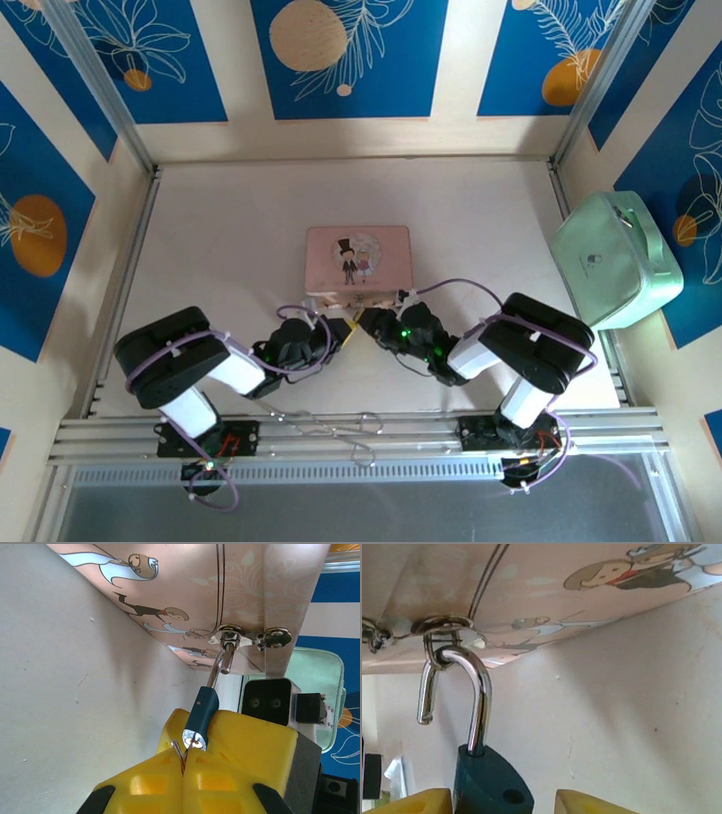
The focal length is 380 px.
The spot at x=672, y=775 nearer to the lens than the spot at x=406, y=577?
no
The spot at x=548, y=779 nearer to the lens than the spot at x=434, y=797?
no
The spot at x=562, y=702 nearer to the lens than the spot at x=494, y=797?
no
